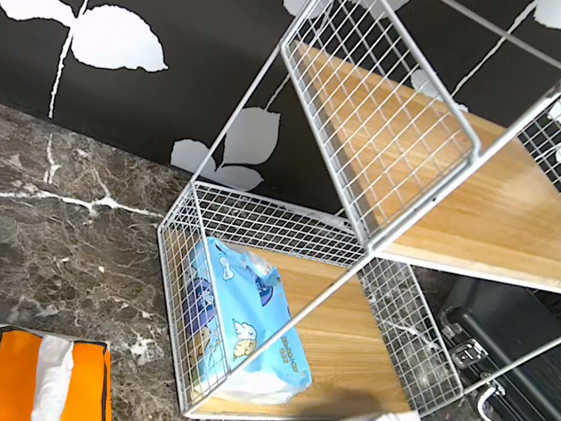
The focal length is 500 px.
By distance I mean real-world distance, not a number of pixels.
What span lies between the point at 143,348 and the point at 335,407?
0.213m

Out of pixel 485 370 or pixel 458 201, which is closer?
pixel 458 201

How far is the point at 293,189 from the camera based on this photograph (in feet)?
2.393

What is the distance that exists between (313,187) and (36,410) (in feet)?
1.734

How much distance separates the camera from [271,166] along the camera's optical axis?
0.690 meters

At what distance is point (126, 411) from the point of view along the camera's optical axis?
1.296ft

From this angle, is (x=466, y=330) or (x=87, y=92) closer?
(x=87, y=92)

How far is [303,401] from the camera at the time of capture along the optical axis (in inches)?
19.84

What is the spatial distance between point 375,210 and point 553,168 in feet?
1.855

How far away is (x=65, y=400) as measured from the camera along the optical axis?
10.69 inches

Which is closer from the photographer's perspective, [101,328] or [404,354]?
[101,328]

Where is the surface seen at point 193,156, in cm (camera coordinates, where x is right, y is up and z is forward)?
(-11.9, 6.7, 65.3)

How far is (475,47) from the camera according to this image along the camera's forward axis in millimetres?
617

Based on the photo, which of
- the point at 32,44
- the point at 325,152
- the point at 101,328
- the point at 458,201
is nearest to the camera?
the point at 325,152

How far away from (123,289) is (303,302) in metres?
0.223

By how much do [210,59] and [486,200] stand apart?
1.041 feet

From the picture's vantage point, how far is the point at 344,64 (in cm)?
42.9

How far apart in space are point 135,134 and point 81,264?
210 mm

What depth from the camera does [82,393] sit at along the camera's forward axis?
0.300 meters

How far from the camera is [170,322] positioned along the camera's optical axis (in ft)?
1.541

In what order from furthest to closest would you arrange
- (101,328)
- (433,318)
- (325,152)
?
(433,318), (101,328), (325,152)

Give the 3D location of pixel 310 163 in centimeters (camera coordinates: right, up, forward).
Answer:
(3.4, 5.8, 69.9)

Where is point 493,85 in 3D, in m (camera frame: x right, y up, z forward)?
(0.246, 0.138, 0.660)
